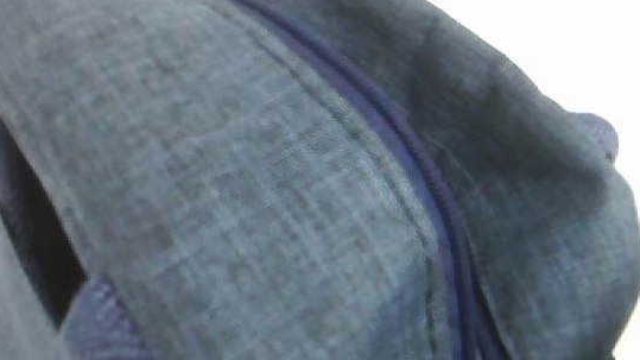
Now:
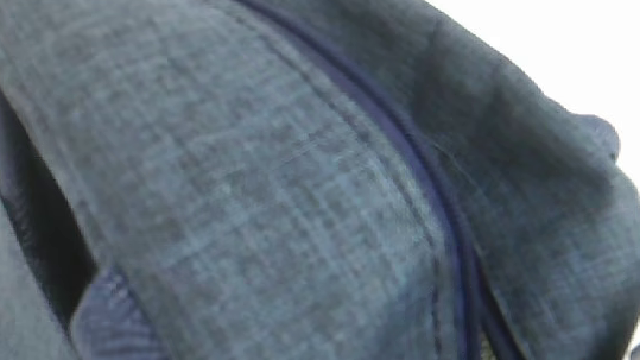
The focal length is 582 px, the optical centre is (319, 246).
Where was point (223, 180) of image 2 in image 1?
[211, 183]
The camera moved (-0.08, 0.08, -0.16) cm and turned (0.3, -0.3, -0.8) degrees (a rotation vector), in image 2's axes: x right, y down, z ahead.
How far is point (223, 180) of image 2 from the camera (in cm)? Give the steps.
In image 1: (211, 183)
Lens distortion: small
Without the rotation = (211, 183) rotated by (-0.3, 0.3, 0.8) degrees = (215, 185)
Shift in x = 215 - 223 = -8 px, too small to triangulate
Depth by eye: about 7.1 cm
